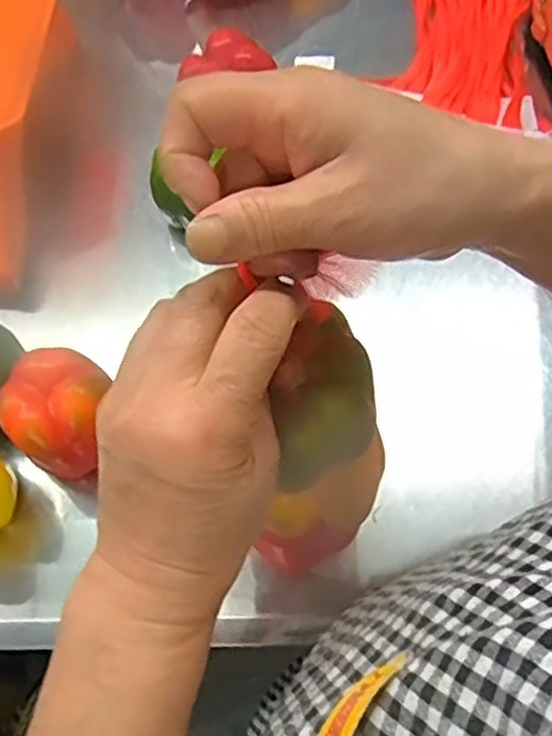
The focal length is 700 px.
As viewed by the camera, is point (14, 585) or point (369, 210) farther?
point (14, 585)

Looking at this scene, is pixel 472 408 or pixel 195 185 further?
pixel 472 408

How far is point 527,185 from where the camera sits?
0.795ft

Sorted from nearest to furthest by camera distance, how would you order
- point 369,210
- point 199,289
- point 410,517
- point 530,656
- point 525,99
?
point 530,656 → point 369,210 → point 199,289 → point 410,517 → point 525,99

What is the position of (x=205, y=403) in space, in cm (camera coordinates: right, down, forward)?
(-2.3, 1.2, 23.3)

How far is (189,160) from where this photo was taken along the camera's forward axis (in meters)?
0.239

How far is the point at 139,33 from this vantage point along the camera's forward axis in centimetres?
73.4

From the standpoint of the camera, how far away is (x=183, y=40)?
0.726 metres

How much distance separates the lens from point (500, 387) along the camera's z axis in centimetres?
54.3

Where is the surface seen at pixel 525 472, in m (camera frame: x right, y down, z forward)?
(0.188, 0.078, 0.531)

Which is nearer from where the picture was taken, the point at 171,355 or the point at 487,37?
the point at 171,355

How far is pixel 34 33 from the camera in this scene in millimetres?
586

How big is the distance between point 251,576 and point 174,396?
31.4 cm

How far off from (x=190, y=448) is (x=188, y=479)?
0.011 meters

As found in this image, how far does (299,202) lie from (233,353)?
55mm

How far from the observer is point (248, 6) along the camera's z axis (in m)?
0.741

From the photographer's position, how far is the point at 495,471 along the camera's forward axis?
20.99 inches

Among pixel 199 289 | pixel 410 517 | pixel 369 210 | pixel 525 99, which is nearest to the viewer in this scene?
pixel 369 210

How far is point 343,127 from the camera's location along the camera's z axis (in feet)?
0.743

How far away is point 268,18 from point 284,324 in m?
0.610

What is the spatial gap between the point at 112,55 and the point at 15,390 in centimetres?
41.9

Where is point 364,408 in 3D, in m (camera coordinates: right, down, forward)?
(0.040, 0.018, 0.318)

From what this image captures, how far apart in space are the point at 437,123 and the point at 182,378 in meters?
0.122
